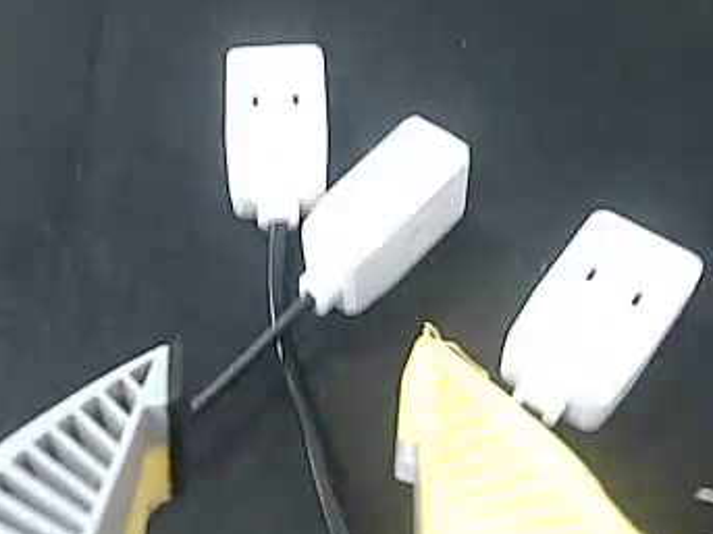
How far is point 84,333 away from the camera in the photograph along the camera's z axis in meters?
0.258

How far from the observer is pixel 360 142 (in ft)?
0.978

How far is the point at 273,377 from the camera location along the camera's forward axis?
0.253 m

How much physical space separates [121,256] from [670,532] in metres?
0.158

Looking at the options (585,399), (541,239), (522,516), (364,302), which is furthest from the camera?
(541,239)

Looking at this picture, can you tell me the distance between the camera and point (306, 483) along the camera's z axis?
239mm

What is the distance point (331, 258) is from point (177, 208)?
6.0 cm

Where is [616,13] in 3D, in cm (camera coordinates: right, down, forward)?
(8.8, -8.6, 33.2)

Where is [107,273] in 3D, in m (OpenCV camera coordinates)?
(-0.072, 0.002, 0.268)

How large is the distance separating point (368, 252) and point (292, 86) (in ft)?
0.217

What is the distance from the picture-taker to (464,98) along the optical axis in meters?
0.309

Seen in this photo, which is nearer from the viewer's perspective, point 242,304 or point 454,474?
point 454,474

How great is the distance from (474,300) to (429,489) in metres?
0.165

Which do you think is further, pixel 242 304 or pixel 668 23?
pixel 668 23

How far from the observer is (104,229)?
27.6cm

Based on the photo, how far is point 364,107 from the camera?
307 millimetres

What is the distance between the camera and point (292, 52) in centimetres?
29.0
